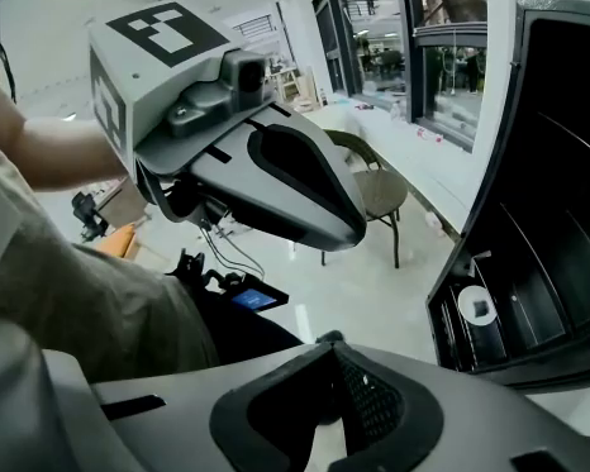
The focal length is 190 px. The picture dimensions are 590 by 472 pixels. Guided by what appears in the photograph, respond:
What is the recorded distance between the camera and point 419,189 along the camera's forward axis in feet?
3.537

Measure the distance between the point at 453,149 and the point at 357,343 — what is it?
1.223 metres

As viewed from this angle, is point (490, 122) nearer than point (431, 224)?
Yes

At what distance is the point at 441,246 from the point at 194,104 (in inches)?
46.87

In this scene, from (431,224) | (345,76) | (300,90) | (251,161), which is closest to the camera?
(251,161)

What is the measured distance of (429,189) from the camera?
3.156ft

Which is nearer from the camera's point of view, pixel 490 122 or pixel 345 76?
pixel 490 122

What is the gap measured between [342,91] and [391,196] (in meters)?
2.862

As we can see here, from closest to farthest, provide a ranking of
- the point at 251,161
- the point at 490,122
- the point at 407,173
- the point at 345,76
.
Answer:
the point at 251,161 < the point at 490,122 < the point at 407,173 < the point at 345,76

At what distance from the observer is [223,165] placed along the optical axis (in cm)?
9.2

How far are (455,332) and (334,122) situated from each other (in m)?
2.001

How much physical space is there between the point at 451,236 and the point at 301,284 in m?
0.919

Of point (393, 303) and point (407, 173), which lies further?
point (407, 173)

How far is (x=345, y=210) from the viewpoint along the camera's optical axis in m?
0.106

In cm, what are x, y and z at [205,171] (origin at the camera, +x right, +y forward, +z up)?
(-4.3, 8.8, 3.1)

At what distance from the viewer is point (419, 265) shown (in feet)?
2.854

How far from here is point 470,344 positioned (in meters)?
0.414

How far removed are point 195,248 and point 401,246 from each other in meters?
1.641

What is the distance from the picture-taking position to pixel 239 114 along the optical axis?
0.103 metres

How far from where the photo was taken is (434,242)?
919mm

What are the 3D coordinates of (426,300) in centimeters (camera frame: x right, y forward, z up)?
(59.1, 71.3, -29.3)

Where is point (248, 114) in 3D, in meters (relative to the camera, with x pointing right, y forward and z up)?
(-0.029, 0.105, 0.071)

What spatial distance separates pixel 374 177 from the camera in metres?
0.880
